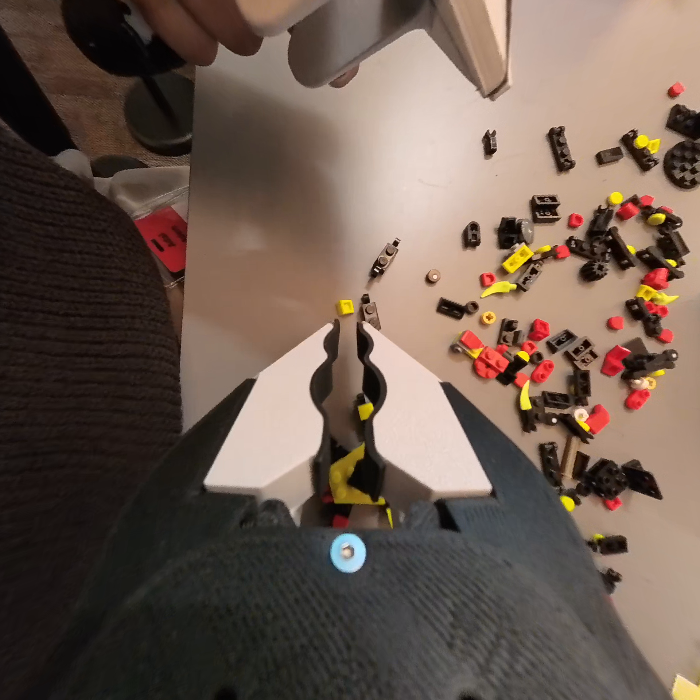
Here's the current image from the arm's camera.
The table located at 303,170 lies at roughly 0.175 m from the camera.
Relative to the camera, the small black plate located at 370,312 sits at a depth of 0.168 m.
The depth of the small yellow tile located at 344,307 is 0.167 m.
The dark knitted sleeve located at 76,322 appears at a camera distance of 0.131 m.
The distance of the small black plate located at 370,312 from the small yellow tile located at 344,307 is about 0.015 m.
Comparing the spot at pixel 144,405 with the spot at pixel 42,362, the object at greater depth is the spot at pixel 144,405.
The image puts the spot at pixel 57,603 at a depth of 0.118 m.
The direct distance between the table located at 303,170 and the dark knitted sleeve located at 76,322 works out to 0.141 m.
